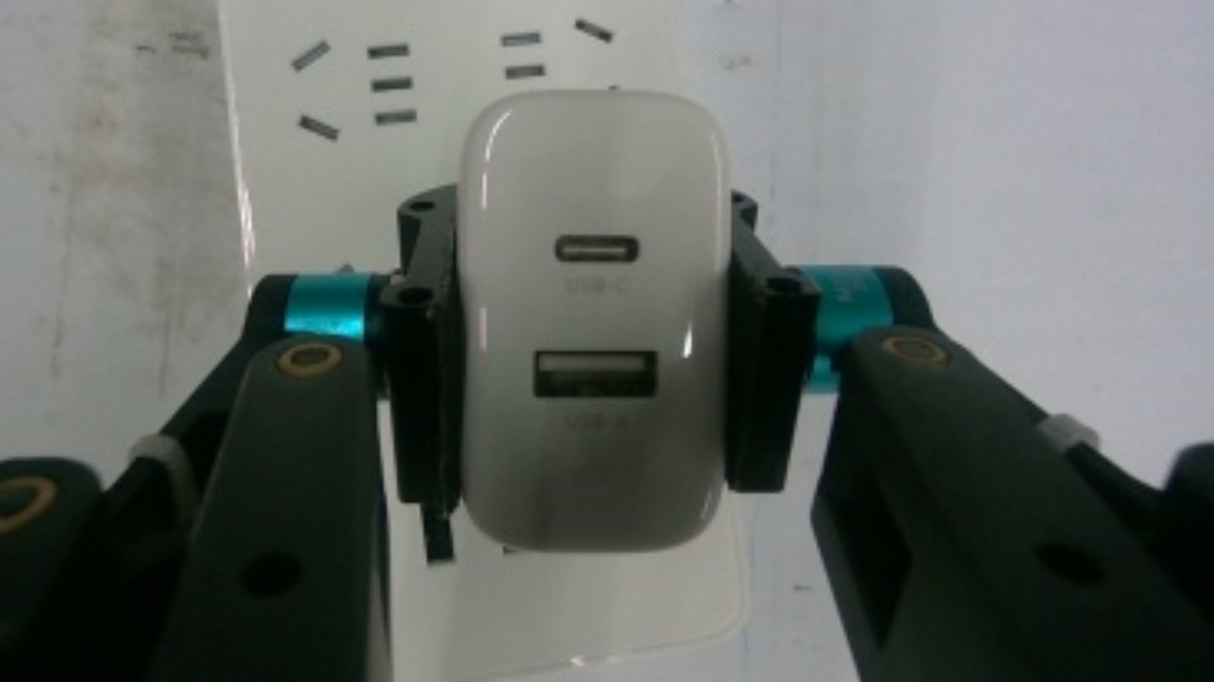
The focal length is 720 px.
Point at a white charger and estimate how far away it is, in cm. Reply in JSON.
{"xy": [593, 177], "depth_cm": 9.5}
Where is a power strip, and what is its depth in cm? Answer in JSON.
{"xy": [421, 1], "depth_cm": 13.7}
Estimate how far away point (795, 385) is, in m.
0.088
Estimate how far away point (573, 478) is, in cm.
9.6
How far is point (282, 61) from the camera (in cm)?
13.4
